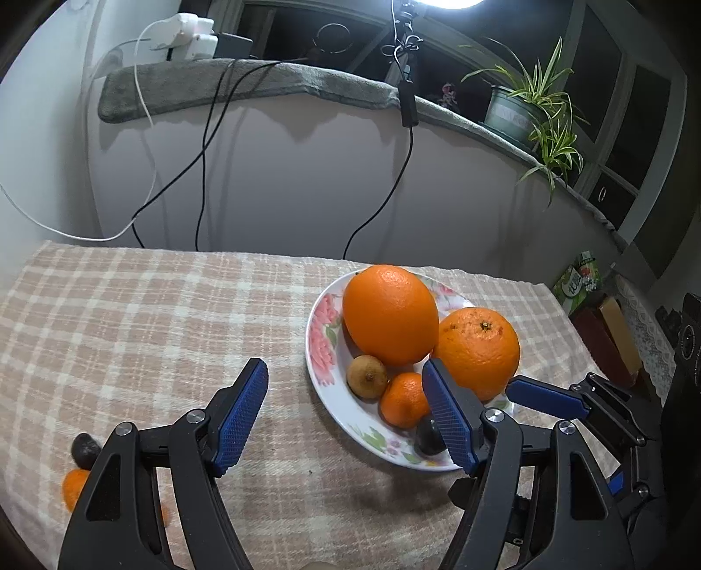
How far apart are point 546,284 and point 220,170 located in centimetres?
91.8

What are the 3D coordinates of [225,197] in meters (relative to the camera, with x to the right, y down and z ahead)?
(-0.183, -0.145, 0.367)

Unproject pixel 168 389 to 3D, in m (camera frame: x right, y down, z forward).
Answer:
(-0.120, 0.067, 0.146)

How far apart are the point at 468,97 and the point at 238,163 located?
107.6 centimetres

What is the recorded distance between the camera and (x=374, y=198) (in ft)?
1.371

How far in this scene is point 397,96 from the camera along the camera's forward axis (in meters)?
0.291

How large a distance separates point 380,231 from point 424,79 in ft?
2.891

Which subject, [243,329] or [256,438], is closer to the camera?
[256,438]

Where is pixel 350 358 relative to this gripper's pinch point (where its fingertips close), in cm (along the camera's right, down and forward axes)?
(0.4, 1.5, 6.6)

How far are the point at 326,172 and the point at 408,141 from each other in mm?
132

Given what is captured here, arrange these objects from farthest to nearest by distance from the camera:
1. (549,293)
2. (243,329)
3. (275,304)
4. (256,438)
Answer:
(549,293) > (275,304) > (243,329) > (256,438)

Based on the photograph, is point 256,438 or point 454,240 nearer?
point 256,438

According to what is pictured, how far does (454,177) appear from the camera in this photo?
0.407m

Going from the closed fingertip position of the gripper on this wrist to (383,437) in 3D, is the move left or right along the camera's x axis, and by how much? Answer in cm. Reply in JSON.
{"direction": "right", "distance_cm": 2.3}

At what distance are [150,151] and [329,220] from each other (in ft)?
1.035

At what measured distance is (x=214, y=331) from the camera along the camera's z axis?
0.191m

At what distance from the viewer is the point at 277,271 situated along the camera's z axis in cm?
25.8

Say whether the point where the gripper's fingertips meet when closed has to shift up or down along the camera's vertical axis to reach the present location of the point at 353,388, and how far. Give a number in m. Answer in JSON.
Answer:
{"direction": "down", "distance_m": 0.027}

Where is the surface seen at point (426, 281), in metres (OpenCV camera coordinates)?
(0.079, -0.009, 0.255)

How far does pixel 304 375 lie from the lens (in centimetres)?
18.6

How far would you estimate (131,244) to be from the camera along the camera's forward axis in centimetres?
36.9

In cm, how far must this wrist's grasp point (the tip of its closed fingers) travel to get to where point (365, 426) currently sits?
4.8

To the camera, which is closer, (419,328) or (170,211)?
(419,328)

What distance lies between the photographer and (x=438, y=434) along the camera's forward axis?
0.134m

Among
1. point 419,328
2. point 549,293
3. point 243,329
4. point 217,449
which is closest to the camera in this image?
point 217,449

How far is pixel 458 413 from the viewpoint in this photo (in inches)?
3.07

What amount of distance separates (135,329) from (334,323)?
0.162 m
